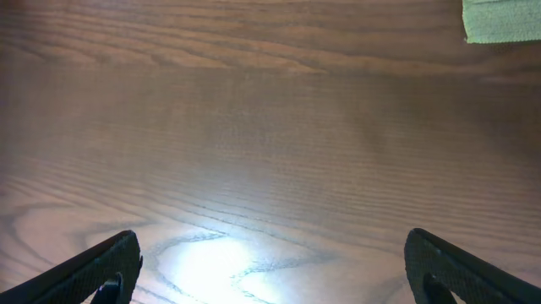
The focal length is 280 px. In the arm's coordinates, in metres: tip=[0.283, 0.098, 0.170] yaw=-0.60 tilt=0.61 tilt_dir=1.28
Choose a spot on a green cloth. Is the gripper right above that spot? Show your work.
Green cloth: at (500, 20)
Where the gripper would land: (307, 212)
Error right in the image ~ 0.178 m
Error up in the image ~ 0.174 m
Image right, in the arm's axes = (cos(yaw), sin(yaw)) = (cos(-0.60), sin(-0.60)) = (0.825, -0.565)
Image up, in the arm's axes = (-sin(yaw), cos(yaw)) = (0.565, 0.825)
Move = error right * image right + error up * image up = 0.178 * (0.825, -0.565) + 0.174 * (0.565, 0.825) = (0.245, 0.043) m
Goal = tip + move = (0.283, 0.098) + (0.245, 0.043) = (0.528, 0.141) m
Distance to move = sqrt(0.245**2 + 0.043**2) = 0.249 m
Lined up (within 0.02 m)? 0.249 >= 0.02, so no
